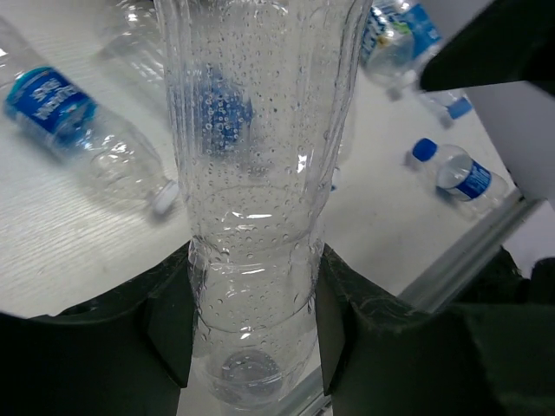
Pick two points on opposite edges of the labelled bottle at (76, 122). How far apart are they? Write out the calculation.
Physical size ~ 5.6 cm
Edges: (52, 152), (94, 101)
Size in the image = sqrt((94 - 52)**2 + (152 - 101)**2) = 66 px
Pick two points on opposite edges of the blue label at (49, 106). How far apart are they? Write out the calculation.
Physical size ~ 5.3 cm
Edges: (29, 133), (69, 81)
Size in the image = sqrt((69 - 29)**2 + (133 - 81)**2) = 66 px
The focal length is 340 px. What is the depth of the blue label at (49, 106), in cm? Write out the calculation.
Depth = focal length * physical size / size in the image = 340 * 5.3 / 66 = 27.3 cm
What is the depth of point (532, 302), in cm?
41.1
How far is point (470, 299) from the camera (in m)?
0.495
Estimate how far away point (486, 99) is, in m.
0.629
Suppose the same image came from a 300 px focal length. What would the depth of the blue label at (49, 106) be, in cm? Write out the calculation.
Depth = focal length * physical size / size in the image = 300 * 5.3 / 66 = 24.1 cm
